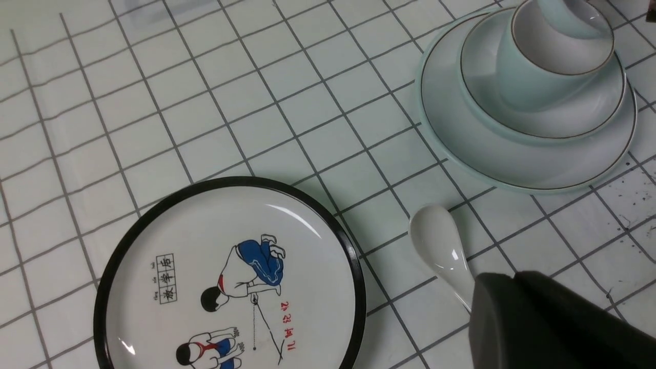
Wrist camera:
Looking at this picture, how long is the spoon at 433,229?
7.2 cm
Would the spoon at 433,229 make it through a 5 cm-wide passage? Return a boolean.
true
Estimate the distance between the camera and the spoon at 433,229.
35.0 cm
